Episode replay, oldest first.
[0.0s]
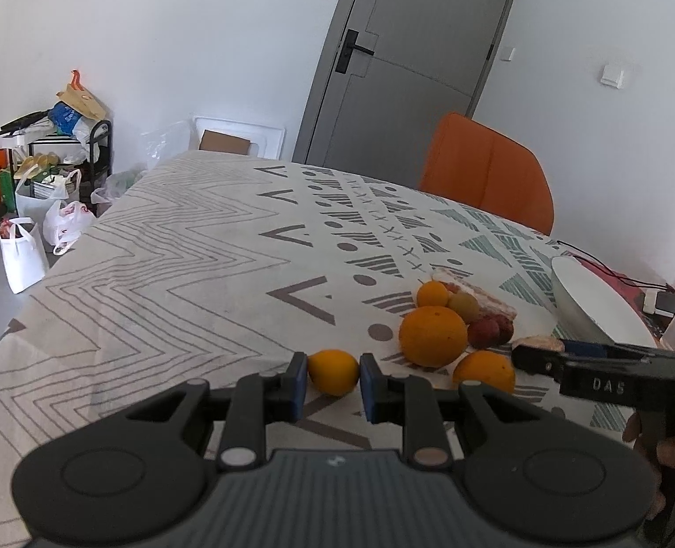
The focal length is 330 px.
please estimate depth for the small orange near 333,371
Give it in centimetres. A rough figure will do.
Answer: 14
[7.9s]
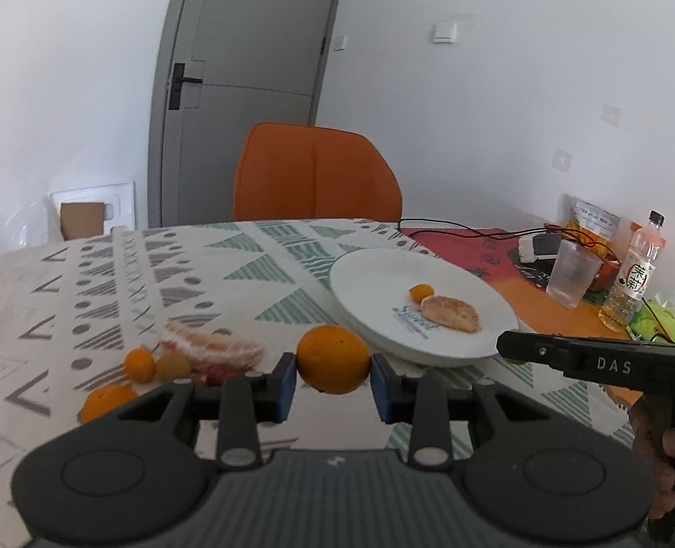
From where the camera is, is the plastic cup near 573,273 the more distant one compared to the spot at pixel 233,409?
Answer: Yep
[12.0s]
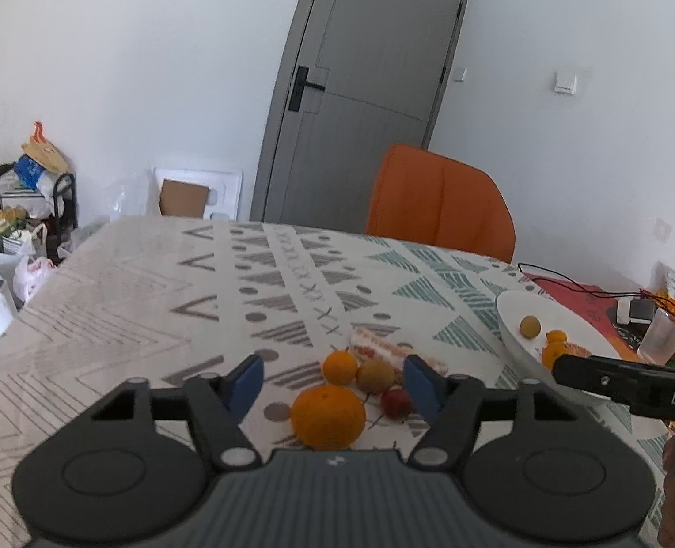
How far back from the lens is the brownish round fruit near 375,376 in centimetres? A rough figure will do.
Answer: 22
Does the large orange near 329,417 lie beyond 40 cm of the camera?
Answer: Nope
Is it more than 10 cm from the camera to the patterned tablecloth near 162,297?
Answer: Yep
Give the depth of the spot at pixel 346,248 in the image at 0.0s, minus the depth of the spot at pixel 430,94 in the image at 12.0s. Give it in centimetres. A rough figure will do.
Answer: -129
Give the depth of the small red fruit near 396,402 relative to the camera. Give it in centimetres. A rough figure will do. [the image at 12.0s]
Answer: 21
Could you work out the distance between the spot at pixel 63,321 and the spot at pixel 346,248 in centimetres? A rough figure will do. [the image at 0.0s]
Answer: 22
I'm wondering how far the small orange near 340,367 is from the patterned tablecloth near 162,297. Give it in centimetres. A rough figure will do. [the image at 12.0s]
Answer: 17
